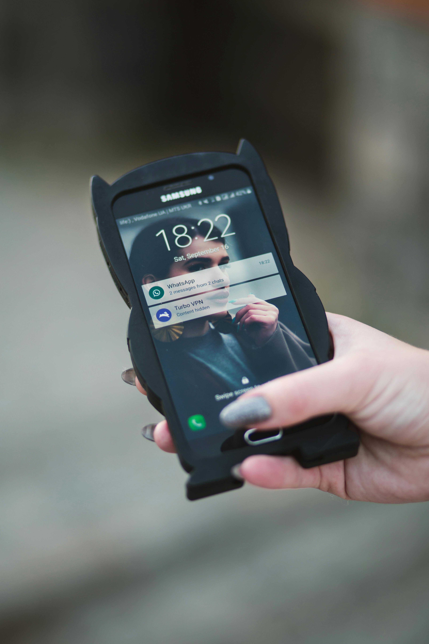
Find the distance between the smartphone @ (215, 306) and the camera. Give it in cm. A rough figure will do.
Approximately 32cm
From the camera, how far is the black phone case @ (142, 345)? Give it in cm. A rough figure will do.
Approximately 31cm
How far is the smartphone @ (215, 306) to point (161, 366)? Give it in cm. A rough figure will do.
Approximately 4cm
Say the depth of point (161, 366). Give it in cm. A rough figure will do.
Approximately 31cm
Camera distance of point (178, 247)? Give it in cm. A rough figure will do.
Approximately 33cm
Work out how far point (177, 303) is from the black phone case @ (142, 345). Give it in cm. A rough figure will do.
Approximately 3cm
